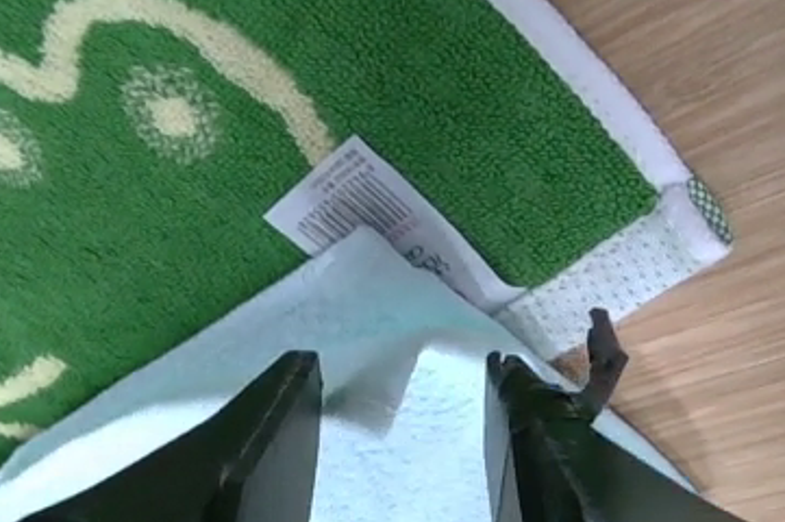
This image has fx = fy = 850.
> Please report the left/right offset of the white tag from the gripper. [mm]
9 left
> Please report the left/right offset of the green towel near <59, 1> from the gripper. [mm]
63 left
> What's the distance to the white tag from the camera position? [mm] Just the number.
167
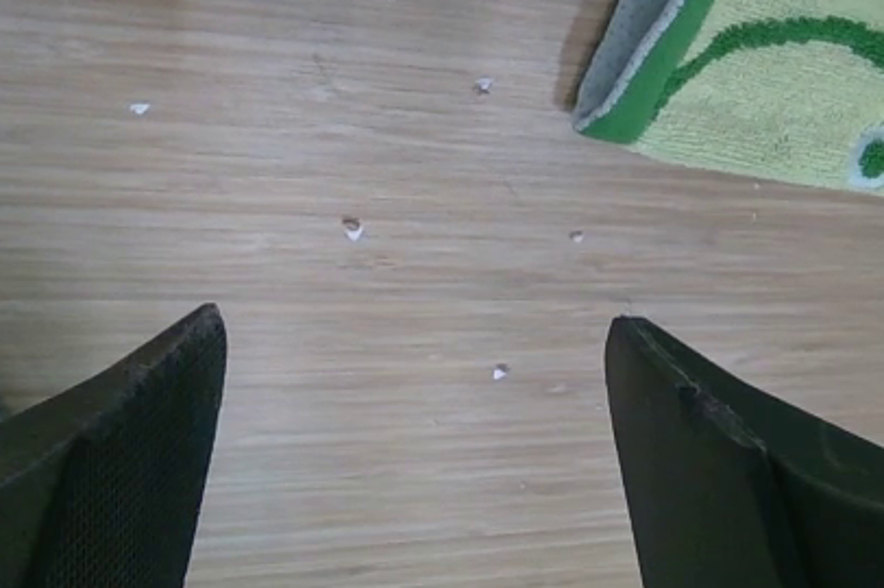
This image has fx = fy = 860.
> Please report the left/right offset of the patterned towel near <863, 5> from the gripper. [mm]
113 right
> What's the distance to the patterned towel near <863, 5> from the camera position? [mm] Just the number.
219
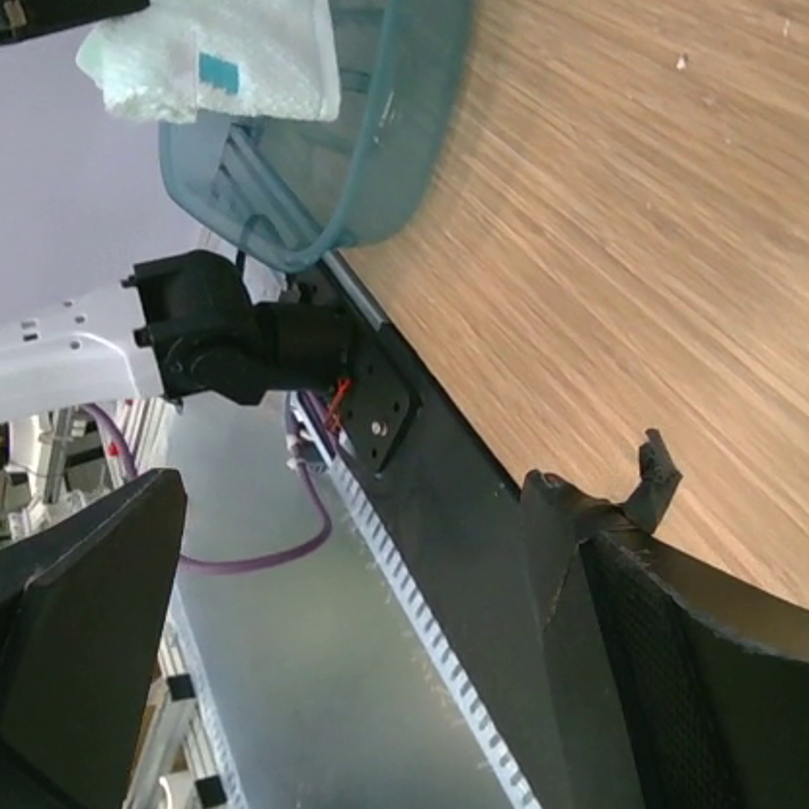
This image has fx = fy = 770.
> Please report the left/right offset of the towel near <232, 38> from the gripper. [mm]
68 left
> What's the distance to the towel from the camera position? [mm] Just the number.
403
